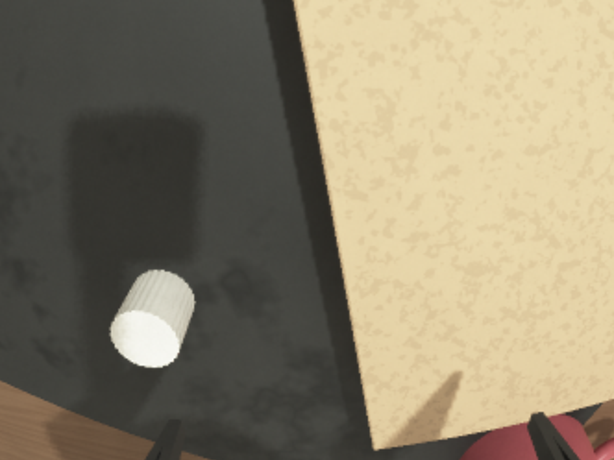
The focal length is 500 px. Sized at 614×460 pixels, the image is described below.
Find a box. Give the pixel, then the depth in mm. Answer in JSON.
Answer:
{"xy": [564, 150], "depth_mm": 130}

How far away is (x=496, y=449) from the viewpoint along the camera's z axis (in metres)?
0.218

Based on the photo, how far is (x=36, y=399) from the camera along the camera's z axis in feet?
0.757

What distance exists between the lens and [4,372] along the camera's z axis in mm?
220

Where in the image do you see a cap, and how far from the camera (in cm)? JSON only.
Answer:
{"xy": [154, 318], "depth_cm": 16.5}

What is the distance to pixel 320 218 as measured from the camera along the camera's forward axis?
176 millimetres

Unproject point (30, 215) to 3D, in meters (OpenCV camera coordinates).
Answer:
(-0.110, -0.005, 0.178)

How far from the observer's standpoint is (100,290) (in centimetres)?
19.3

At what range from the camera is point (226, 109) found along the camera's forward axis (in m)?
0.159

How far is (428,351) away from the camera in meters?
0.164

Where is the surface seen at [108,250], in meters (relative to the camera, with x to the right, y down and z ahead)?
(-0.078, 0.008, 0.184)

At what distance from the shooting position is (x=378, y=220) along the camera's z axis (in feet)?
0.465
